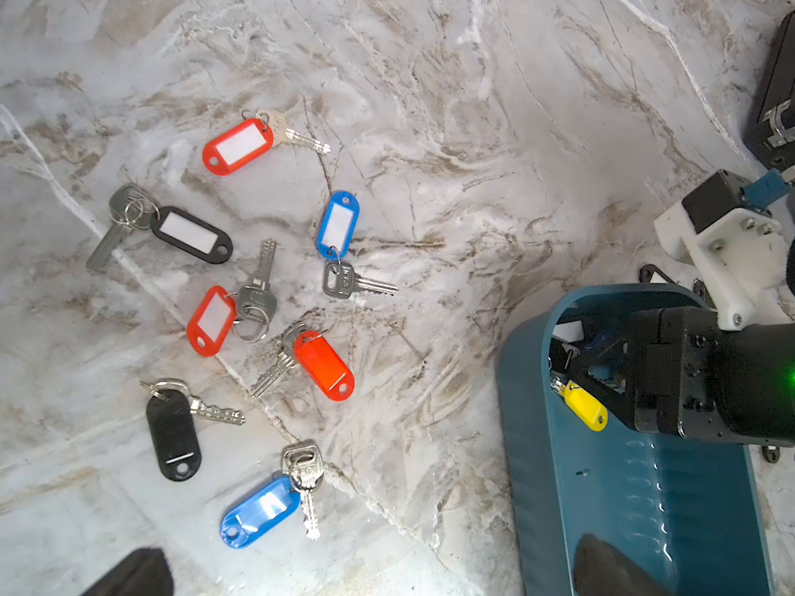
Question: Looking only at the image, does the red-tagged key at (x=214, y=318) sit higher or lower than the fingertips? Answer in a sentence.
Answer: In the image, the red-tagged key at (x=214, y=318) appears higher than the fingertips.

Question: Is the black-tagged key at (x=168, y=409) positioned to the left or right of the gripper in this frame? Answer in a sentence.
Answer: Horizontally, the black-tagged key at (x=168, y=409) is offset from the gripper to the left.

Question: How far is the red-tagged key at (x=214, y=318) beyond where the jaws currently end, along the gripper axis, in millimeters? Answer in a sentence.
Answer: The gripper's remaining advance to be level with the red-tagged key at (x=214, y=318) is 152 millimeters.

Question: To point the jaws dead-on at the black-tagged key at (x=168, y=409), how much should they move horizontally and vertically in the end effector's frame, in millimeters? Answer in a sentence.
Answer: It's 115 millimeters left and 58 millimeters down in the gripper's frame.

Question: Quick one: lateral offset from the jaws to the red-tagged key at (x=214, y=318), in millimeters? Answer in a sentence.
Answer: To line the gripper up with the red-tagged key at (x=214, y=318), it needs to move 89 millimeters left.

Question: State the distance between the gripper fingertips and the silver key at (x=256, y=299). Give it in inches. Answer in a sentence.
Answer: The distance from the fingertips to the silver key at (x=256, y=299) is 7.6 inches.

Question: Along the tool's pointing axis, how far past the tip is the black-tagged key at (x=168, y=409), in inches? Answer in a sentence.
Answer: The approach-axis offset between the TCP and the black-tagged key at (x=168, y=409) is 5.1 inches.

